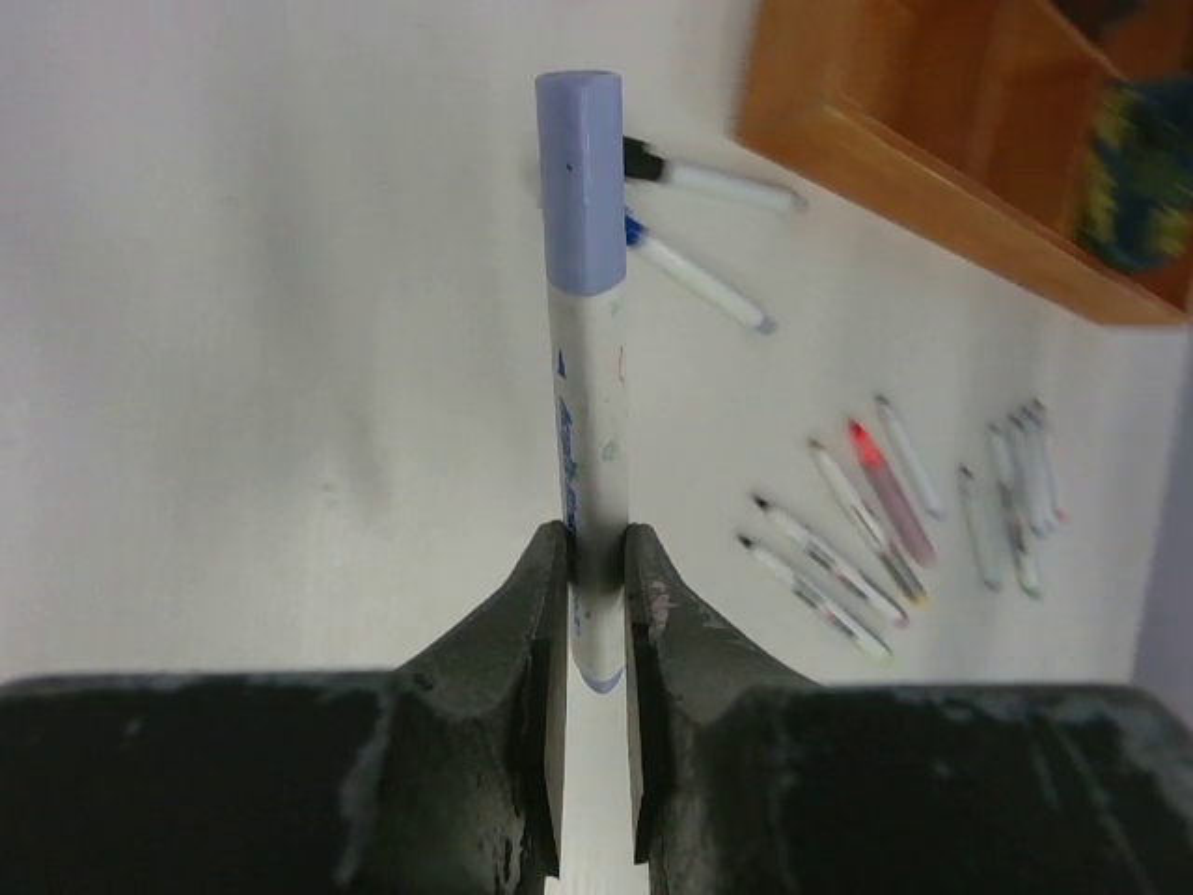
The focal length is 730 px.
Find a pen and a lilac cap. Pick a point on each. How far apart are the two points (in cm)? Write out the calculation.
Pen: pixel (834, 614), depth ≈ 35.0 cm
Lilac cap: pixel (582, 159), depth ≈ 10.0 cm
Gap across the image ≈ 16.5 cm
Depth gap = 35.0 − 10.0 = 25.0 cm
Distance = √(gap across the image² + depth gap²) = √(16.5² + 25.0²) = 30.0 cm
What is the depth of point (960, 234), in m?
0.324
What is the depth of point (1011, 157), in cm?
36.3
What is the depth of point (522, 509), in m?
0.250
